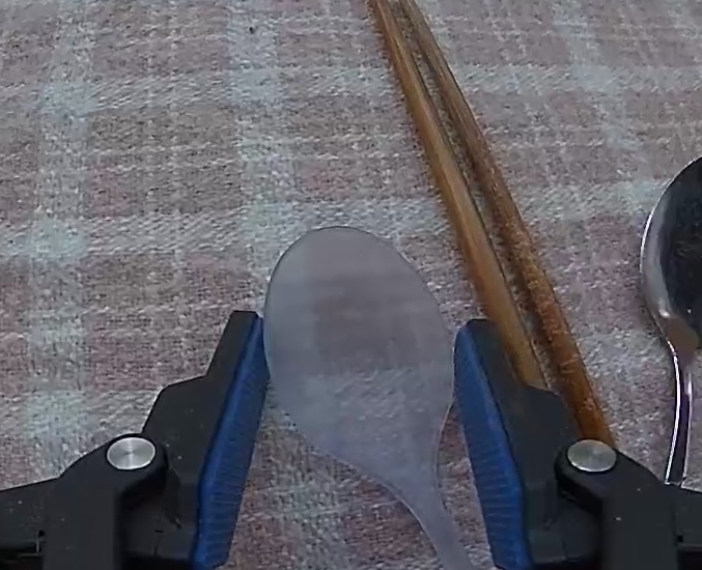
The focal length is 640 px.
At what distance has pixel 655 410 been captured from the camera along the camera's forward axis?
136 millimetres

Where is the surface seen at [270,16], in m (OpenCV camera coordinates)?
(-0.022, -0.072, 0.160)

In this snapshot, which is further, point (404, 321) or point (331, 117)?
point (331, 117)

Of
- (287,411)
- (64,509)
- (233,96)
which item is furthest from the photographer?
(233,96)

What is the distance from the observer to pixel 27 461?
0.113m

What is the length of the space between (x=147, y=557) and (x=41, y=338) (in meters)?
0.068

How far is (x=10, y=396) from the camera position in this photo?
0.117 meters

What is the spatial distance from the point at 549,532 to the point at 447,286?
7.3 centimetres

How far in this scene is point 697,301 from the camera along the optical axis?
0.139 metres

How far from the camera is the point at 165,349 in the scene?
126mm

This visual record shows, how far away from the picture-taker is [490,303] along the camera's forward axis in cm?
13.5

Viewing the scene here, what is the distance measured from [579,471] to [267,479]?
63 mm

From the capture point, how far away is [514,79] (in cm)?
16.4

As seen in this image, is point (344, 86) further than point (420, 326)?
Yes

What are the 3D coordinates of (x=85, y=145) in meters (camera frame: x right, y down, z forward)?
(-0.063, -0.031, 0.139)

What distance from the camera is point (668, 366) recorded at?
0.460 ft

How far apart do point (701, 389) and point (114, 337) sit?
135mm
